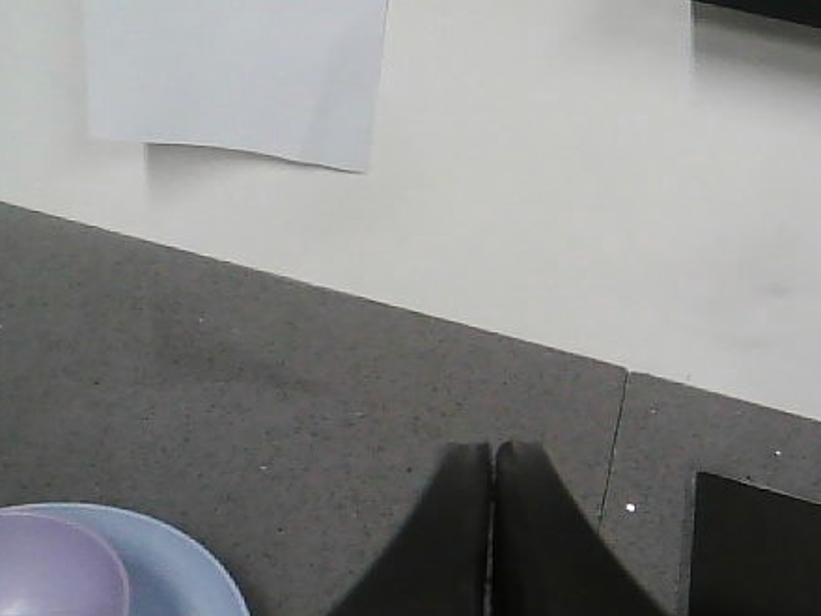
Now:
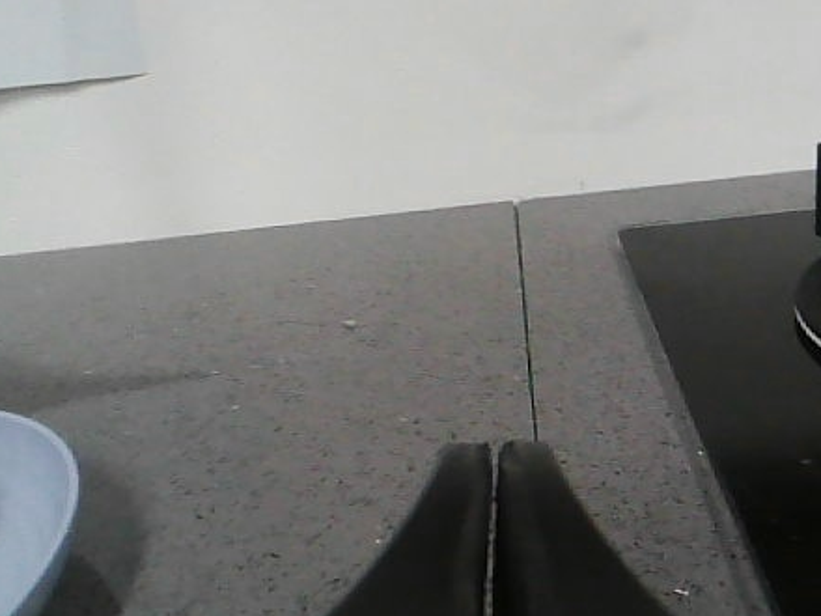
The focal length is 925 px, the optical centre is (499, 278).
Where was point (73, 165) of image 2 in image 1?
[284, 216]
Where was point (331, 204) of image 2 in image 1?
[477, 316]
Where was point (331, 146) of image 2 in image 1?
[492, 276]
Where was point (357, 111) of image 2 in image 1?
[523, 259]
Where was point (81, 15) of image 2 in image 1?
[327, 119]
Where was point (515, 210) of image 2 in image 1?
[625, 380]
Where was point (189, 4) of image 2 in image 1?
[415, 137]
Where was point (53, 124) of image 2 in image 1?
[278, 183]
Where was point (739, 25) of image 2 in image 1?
out of view
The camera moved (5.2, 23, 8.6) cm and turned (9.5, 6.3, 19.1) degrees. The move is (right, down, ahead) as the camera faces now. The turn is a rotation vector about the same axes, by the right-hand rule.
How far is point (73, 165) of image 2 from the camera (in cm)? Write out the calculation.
In image 1: (284, 216)
Lens distortion: small
Corrected for the turn = (284, 216) rotated by (-9.5, -6.3, -19.1) degrees = (190, 462)
Parallax in y = 462 − 165 = 297 px
Pixels from centre = 462 − 278 = 184 px
Depth = (focal length × move down − pixels from centre × move ahead) ÷ parallax = (925 × 23 − 184 × 8.6) ÷ 297 = (21275 − 1582.4) ÷ 297 = 19692.6 ÷ 297 = 66.3 cm
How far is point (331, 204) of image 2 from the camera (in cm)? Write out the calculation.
In image 1: (477, 316)
Lens distortion: small
Corrected for the turn = (477, 316) rotated by (-9.5, -6.3, -19.1) degrees = (415, 493)
Parallax in y = 493 − 204 = 289 px
Pixels from centre = 493 − 278 = 215 px
Depth = (focal length × move down − pixels from centre × move ahead) ÷ parallax = (925 × 23 − 215 × 8.6) ÷ 289 = (21275 − 1849) ÷ 289 = 19426 ÷ 289 = 67.2 cm
